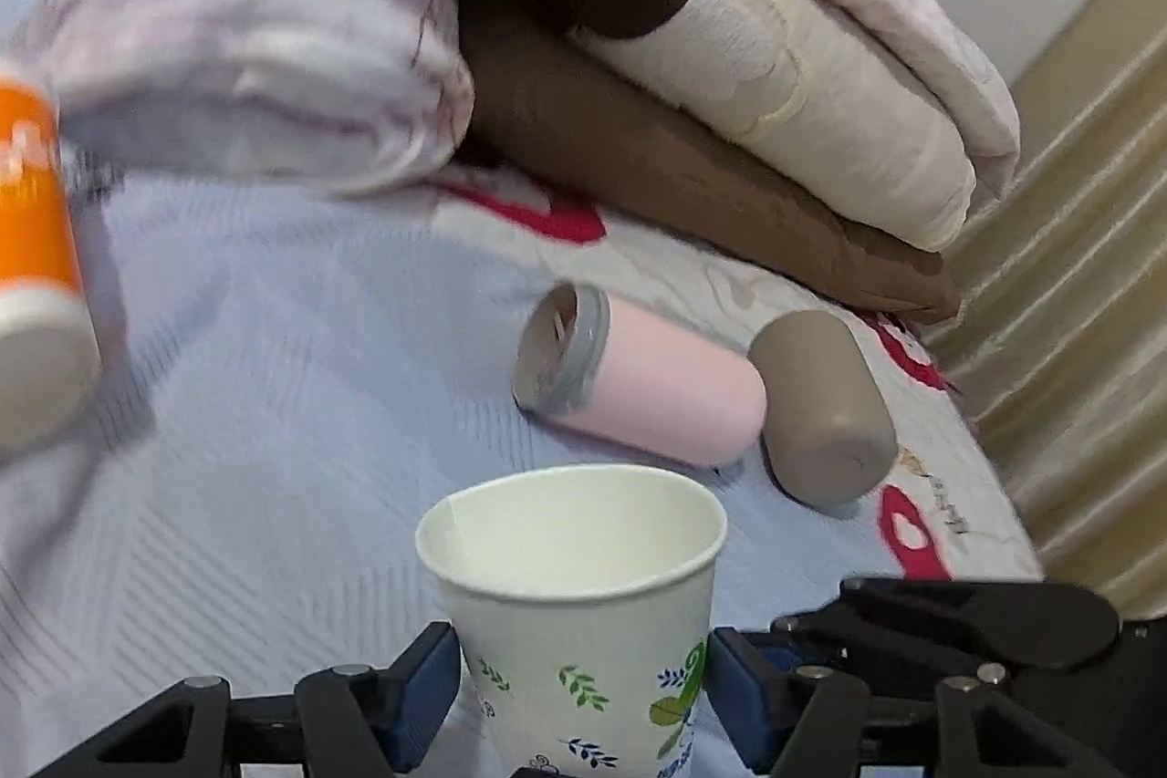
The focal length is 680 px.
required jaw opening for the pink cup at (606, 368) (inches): 2.3
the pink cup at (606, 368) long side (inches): 4.8
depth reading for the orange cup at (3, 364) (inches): 5.2
